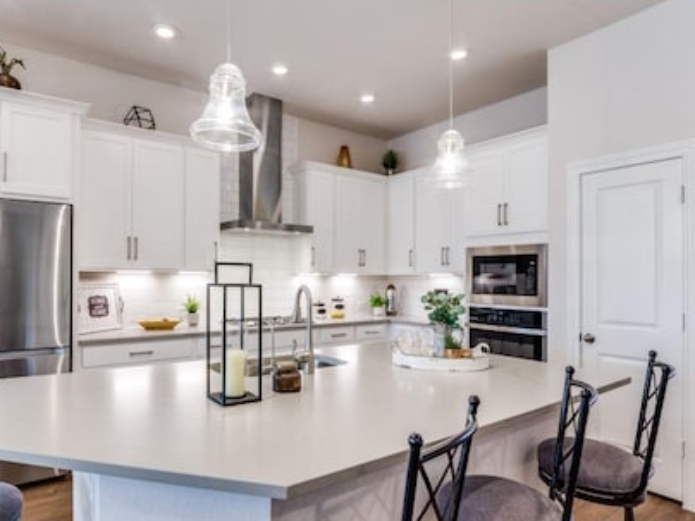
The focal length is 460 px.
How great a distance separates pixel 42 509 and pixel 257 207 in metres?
2.98

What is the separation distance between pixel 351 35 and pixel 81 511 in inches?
129

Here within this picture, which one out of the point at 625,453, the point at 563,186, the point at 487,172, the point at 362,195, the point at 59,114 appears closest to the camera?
the point at 625,453

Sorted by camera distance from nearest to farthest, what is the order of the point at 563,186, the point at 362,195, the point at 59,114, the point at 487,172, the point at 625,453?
the point at 625,453 → the point at 59,114 → the point at 563,186 → the point at 487,172 → the point at 362,195

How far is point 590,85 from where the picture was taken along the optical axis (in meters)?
3.52

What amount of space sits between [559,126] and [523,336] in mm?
1598

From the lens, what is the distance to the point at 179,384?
5.96ft

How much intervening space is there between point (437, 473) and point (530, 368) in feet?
3.17

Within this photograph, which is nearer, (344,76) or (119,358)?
(119,358)

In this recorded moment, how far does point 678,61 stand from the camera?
3.16 metres

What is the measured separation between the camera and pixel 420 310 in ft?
17.7

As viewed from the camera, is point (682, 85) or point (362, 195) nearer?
point (682, 85)

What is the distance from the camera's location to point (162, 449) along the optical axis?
1105mm

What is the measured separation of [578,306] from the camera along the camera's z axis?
11.5 feet

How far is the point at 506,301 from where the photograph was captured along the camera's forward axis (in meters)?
4.04

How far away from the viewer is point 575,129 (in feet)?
11.8

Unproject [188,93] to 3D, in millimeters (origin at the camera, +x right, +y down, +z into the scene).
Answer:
(-1493, -1537, 4171)

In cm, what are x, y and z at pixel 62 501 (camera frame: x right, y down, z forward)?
(-175, 148, 255)

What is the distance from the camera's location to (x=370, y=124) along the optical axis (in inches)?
212

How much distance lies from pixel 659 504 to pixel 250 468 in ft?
10.0

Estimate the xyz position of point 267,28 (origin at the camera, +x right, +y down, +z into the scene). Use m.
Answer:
(-0.58, -1.60, 3.22)

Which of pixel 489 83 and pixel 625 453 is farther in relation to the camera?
pixel 489 83

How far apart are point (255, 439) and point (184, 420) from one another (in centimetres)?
28
